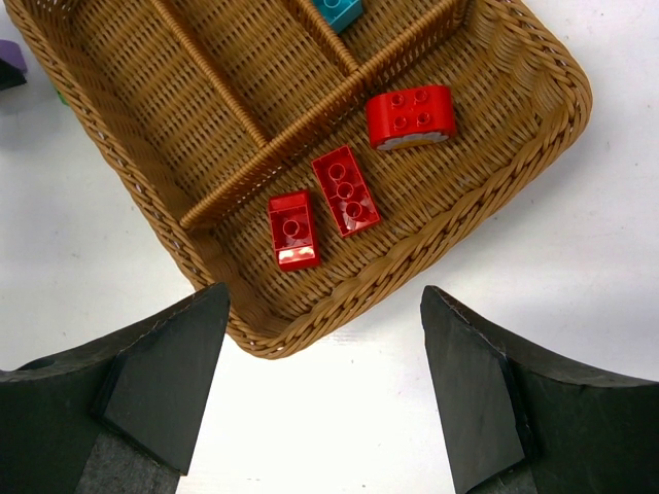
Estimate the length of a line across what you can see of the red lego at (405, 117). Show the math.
Real size ≈ 6.0 cm
Edges: (368, 124), (452, 110)
Size in pixels = √((452 − 368)² + (124 − 110)²) = 85 px
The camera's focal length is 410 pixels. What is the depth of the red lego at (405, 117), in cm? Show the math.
Distance = focal length × real size ÷ size in pixels = 410 × 6.0 ÷ 85 = 28.9 cm
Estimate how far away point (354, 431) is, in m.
0.337
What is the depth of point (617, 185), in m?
0.300
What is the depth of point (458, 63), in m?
0.315
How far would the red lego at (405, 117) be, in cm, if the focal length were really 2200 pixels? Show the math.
Distance = focal length × real size ÷ size in pixels = 2200 × 6.0 ÷ 85 = 155.3 cm
